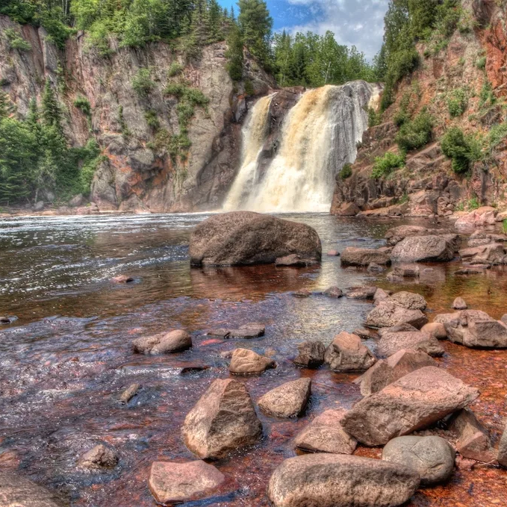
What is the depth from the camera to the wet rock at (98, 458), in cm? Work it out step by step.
Edges: (78, 460), (118, 458)
Actual span across the view ~ 33.7 cm
Apparent span = sqrt((118 - 78)**2 + (460 - 458)**2) = 40 px
Focal length ~ 470 px
Distance = focal length * actual span / apparent span = 470 * 33.7 / 40 = 396.0 cm
